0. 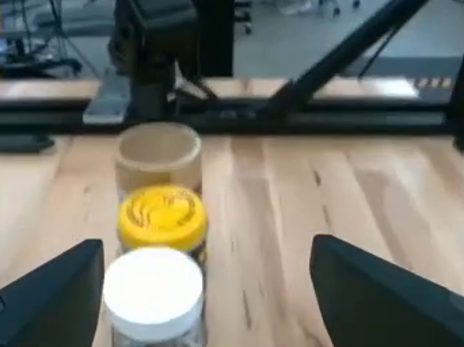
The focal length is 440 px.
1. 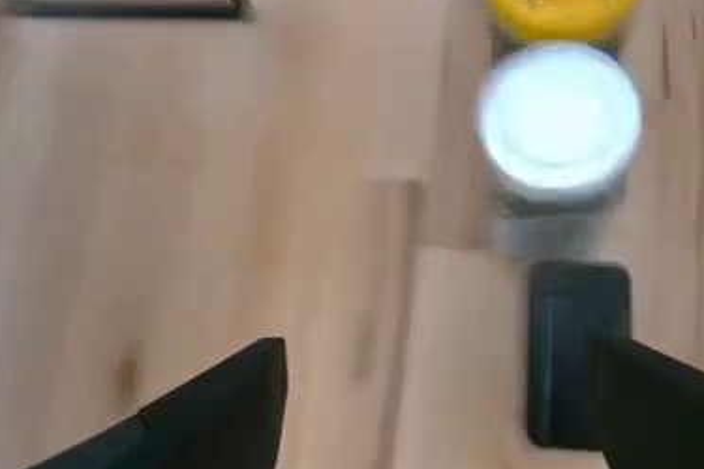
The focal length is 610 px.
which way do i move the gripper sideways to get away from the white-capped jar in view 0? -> right
